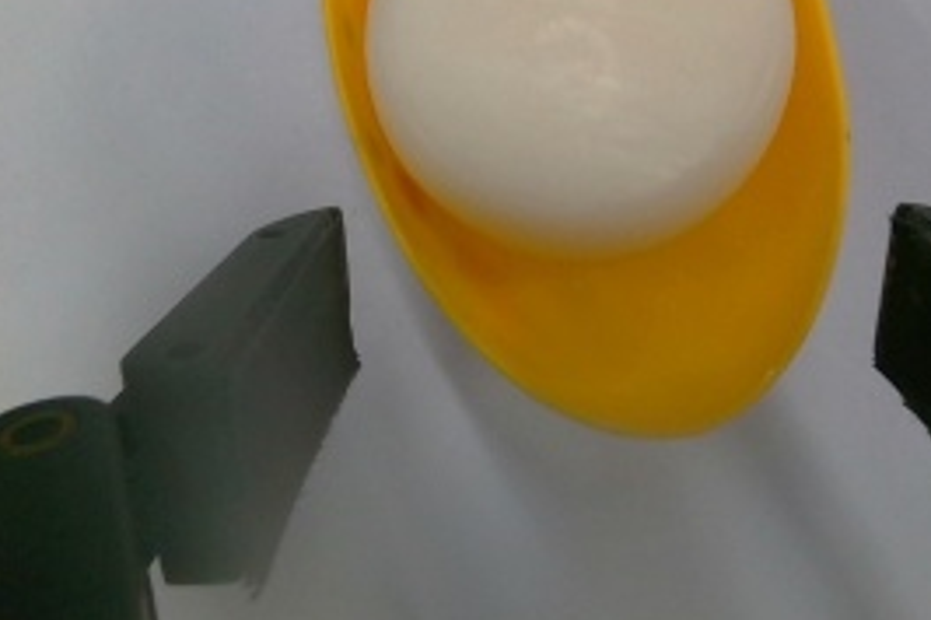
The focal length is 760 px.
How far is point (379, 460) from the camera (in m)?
0.160
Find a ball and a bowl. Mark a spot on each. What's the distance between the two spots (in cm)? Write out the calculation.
Ball: pixel (582, 33), depth ~ 10.1 cm
Bowl: pixel (684, 348), depth ~ 11.3 cm
Offset across the image ~ 4.7 cm
Depth offset = 11.3 - 10.1 = 1.2 cm
Total distance = sqrt(offset across the image**2 + depth offset**2) = sqrt(4.7**2 + 1.2**2) = 4.9 cm
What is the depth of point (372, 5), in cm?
10.9
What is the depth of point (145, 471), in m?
0.066
